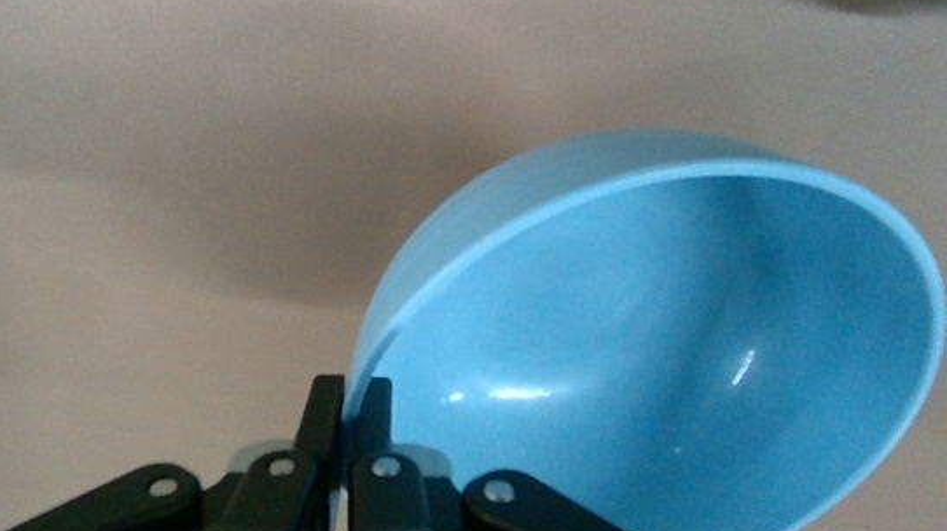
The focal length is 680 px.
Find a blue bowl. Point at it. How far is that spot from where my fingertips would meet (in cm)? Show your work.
Where the fingertips would meet: pixel (350, 439), depth ≈ 16.4 cm
Blue bowl: pixel (680, 325), depth ≈ 19.0 cm
Ahead = object depth - fingertip depth = 19.0 - 16.4 = 2.6 cm
Right of the fingertips ≈ 9.1 cm
Down from the fingertips ≈ -2.2 cm
Total distance = √(ahead² + right² + down²) = √(2.6² + 9.1² + (-2.2)²) = 9.7 cm
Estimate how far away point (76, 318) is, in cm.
32.3
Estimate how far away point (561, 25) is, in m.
0.25
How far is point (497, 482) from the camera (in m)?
0.11
